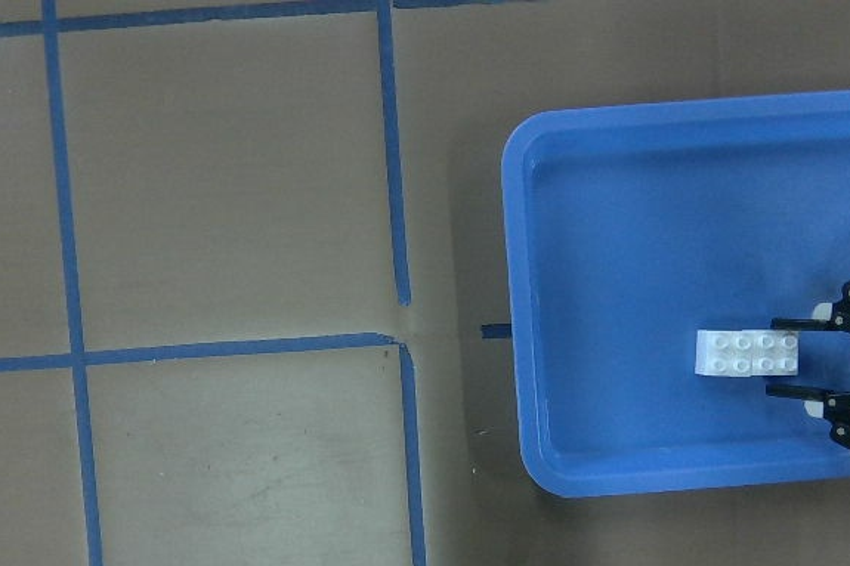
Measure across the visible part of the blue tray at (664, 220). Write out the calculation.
Physical size: about 26.2 cm
Opposite edges: (696, 102), (722, 484)
Size in the image = sqrt((722 - 696)^2 + (484 - 102)^2) = 383 px
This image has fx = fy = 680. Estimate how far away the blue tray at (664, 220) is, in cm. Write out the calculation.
Distance from the camera = focal length * physical size / size in the image = 680 * 26.2 / 383 = 46.5 cm
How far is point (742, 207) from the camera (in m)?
0.50
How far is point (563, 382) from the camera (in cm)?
50.2
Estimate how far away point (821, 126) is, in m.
0.48
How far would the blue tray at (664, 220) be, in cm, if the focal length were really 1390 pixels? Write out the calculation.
Distance from the camera = focal length * physical size / size in the image = 1390 * 26.2 / 383 = 95.1 cm
